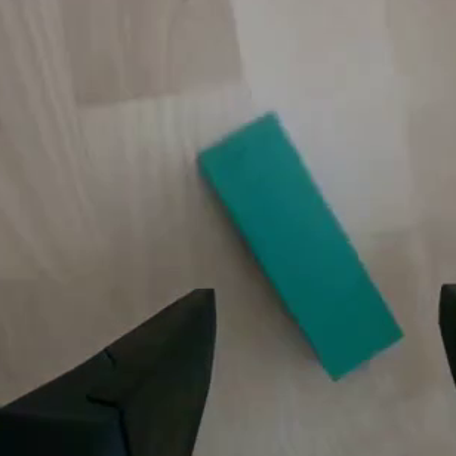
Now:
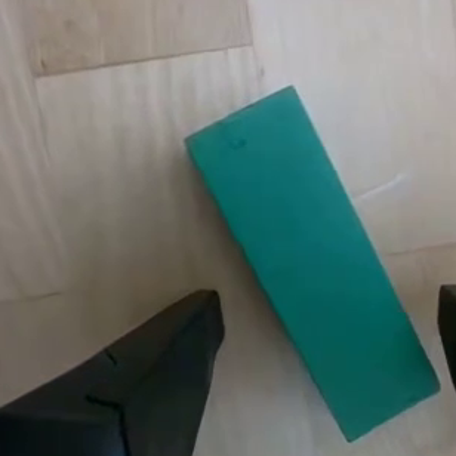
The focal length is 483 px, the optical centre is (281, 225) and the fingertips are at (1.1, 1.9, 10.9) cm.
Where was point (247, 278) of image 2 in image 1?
[247, 260]
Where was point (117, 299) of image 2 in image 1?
[142, 278]
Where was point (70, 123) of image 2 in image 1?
[105, 141]
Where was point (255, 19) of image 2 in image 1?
[244, 63]
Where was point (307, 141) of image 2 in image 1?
[289, 154]
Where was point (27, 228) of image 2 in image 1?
[72, 222]
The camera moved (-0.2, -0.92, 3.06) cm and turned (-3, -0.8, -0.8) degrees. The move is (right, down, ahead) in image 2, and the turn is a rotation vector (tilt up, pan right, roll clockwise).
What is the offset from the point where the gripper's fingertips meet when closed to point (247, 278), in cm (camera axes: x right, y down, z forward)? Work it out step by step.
Match in image 1: (247, 260)
Lens distortion: small
Without the rotation = (247, 260) rotated by (3, 0.8, 0.8) degrees = (254, 234)
Shift in y = 234 − 278 = -44 px
Pixels from centre = 234 − 225 = 9 px
Depth = (focal length × move down − pixels from centre × move ahead) ÷ shift = (483 × (-0.92) − 9 × 3.06) ÷ (-44) = (-444.36 − 27.54) ÷ (-44) = -471.9 ÷ (-44) = 10.7 cm
Right of the camera = (x − centre x) × depth ÷ focal length = (247 − 281) × 10.7 ÷ 483 = -0.8 cm
Down from the camera = (y − centre y) × depth ÷ focal length = (278 − 225) × 10.7 ÷ 483 = 1.2 cm
Offset = (right, down, depth) − fingertips = (-0.8, 1.2, 10.7) − (1.1, 1.9, 10.9) = (-1.9, -0.7, -0.2) cm
Is that point where the fingertips would close? yes
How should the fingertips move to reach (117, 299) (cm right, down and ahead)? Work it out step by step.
Match in image 1: (142, 278)
Lens distortion: small
Without the rotation = (142, 278) rotated by (3, 0.8, 0.8) degrees = (149, 250)
Shift in y = 250 − 299 = -49 px
Pixels from centre = 250 − 225 = 25 px
Depth = (focal length × move down − pixels from centre × move ahead) ÷ shift = (483 × (-0.92) − 25 × 3.06) ÷ (-49) = (-444.36 − 76.5) ÷ (-49) = -520.86 ÷ (-49) = 10.6 cm
Right of the camera = (x − centre x) × depth ÷ focal length = (117 − 281) × 10.6 ÷ 483 = -3.6 cm
Down from the camera = (y − centre y) × depth ÷ focal length = (299 − 225) × 10.6 ÷ 483 = 1.6 cm
Offset = (right, down, depth) − fingertips = (-3.6, 1.6, 10.6) − (1.1, 1.9, 10.9) = (-4.7, -0.3, -0.3) cm
Is that point where the fingertips would close? maybe
